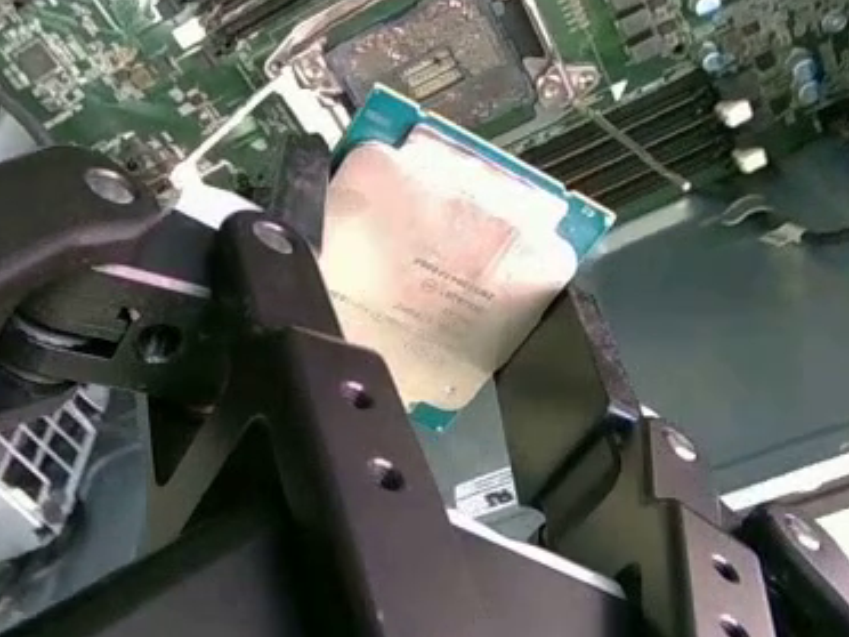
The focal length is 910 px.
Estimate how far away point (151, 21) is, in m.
0.31
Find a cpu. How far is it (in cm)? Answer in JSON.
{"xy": [446, 268], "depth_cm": 14.4}
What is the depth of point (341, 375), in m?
0.09
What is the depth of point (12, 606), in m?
0.37
